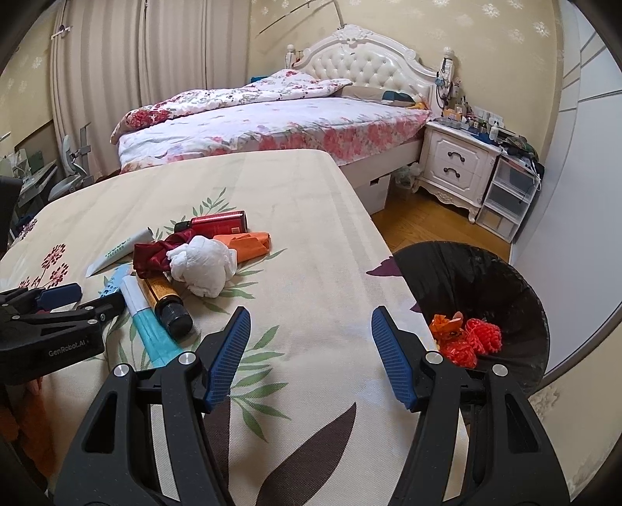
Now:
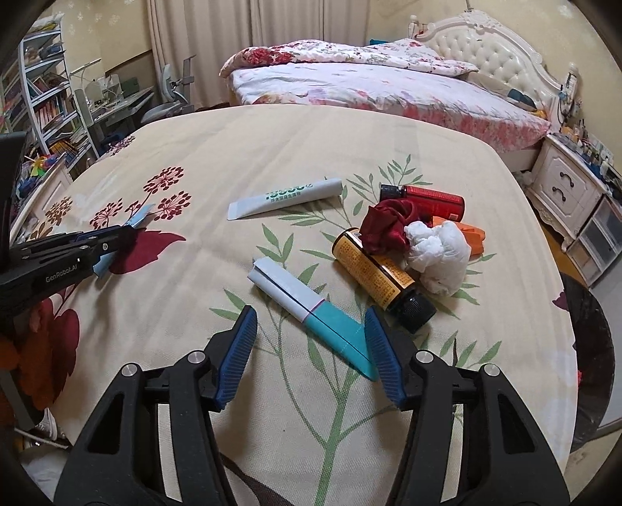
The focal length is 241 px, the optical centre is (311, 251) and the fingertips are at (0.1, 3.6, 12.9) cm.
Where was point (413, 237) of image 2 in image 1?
[169, 257]
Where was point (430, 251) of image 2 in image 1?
[175, 263]
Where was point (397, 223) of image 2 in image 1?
[161, 250]
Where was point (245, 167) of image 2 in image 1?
[102, 236]
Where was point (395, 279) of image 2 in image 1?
[155, 293]
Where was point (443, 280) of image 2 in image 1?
[197, 283]
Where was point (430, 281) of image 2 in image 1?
[191, 287]
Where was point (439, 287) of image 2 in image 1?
[199, 290]
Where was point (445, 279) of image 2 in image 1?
[197, 282]
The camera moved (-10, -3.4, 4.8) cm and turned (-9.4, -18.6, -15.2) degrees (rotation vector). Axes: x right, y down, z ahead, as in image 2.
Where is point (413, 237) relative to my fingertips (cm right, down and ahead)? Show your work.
Match in image 1: (169, 257)
Lens distortion: too large to triangulate
Depth by eye ≈ 12.4 cm
Right of the camera ≈ 5.6 cm
Down from the camera ≈ -0.7 cm
Offset = (right, down, depth) - fingertips = (5.6, -0.7, 12.4) - (0.1, 3.6, 12.9) = (5.5, -4.3, -0.5) cm
Would closing now pinch that exact spot? no
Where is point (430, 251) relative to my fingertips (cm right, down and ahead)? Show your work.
Match in image 1: (175, 263)
Lens distortion: too large to triangulate
Depth by eye ≈ 11.6 cm
Right of the camera ≈ 6.3 cm
Down from the camera ≈ 0.0 cm
Offset = (right, down, depth) - fingertips = (6.3, 0.0, 11.6) - (0.1, 3.6, 12.9) = (6.2, -3.6, -1.3) cm
Would closing now pinch that exact spot? no
